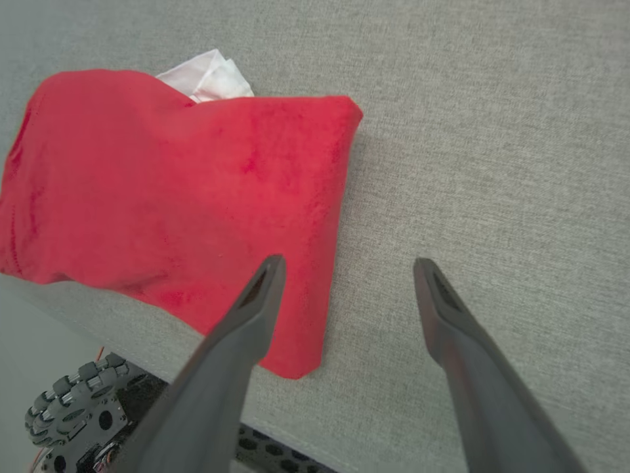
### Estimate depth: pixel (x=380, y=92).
The camera is 173 millimetres from pixel (x=380, y=92).

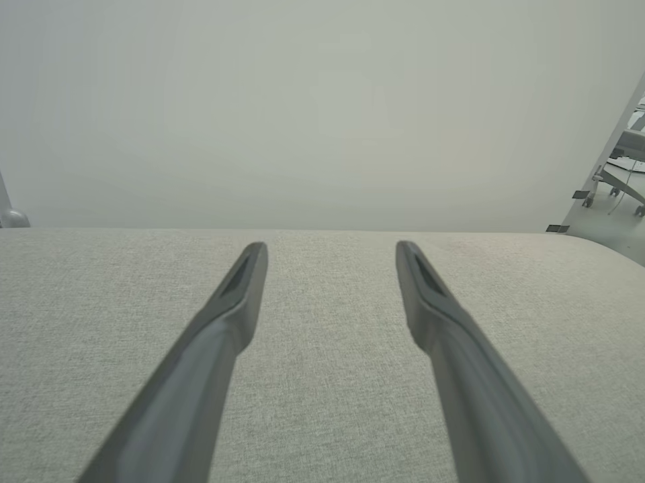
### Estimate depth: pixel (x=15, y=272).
The camera is 291 millimetres from pixel (x=15, y=272).

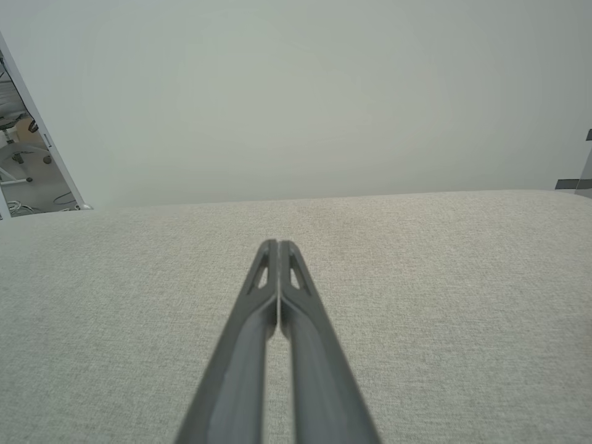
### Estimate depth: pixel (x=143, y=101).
The camera is 645 millimetres from pixel (x=143, y=101).

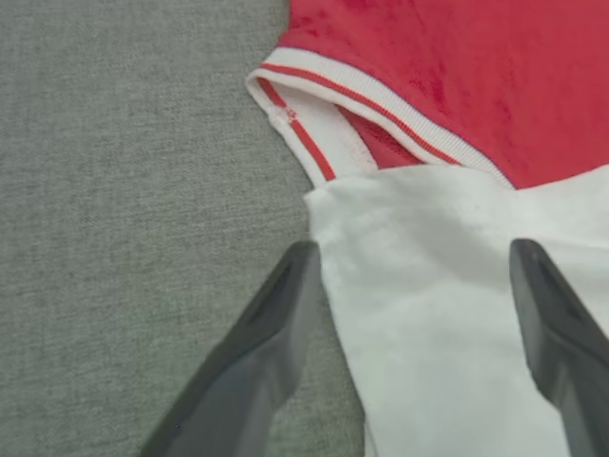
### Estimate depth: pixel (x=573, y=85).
The camera is 172 millimetres from pixel (x=573, y=85).

